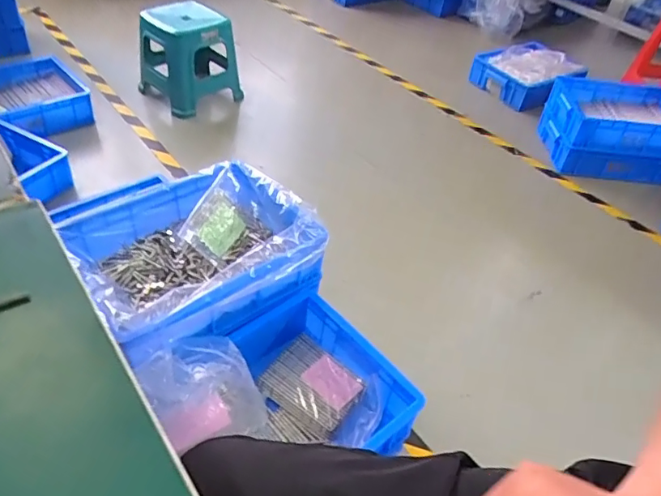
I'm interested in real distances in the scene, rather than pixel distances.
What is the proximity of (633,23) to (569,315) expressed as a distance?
1.40 m

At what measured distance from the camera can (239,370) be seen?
729 mm

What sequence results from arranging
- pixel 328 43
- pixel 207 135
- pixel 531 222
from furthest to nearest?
pixel 328 43 > pixel 207 135 > pixel 531 222

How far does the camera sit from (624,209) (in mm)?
1535

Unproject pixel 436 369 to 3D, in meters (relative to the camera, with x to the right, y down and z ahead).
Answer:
(0.250, 0.288, 1.230)

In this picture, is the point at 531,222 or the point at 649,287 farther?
the point at 531,222

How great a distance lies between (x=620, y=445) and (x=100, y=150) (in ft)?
5.14

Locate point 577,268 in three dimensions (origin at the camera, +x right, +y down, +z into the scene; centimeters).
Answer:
(66.8, 5.6, 141.2)

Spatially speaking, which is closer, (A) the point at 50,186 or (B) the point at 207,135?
(A) the point at 50,186

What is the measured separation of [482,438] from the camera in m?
1.23

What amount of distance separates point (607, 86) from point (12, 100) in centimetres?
173.8

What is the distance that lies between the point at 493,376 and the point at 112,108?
124.6cm

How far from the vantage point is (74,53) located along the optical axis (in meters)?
1.71

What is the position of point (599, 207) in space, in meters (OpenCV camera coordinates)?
(0.792, -0.121, 1.538)

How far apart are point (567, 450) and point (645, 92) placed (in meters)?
1.12

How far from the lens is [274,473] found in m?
0.42

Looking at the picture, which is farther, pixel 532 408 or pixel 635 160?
pixel 635 160

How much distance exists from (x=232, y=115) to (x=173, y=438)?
1212mm

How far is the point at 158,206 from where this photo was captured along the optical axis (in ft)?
3.18

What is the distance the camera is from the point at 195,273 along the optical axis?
931 mm

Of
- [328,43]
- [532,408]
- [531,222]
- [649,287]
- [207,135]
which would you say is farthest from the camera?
[328,43]

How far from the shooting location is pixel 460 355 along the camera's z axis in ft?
4.03

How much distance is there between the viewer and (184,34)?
4.224ft
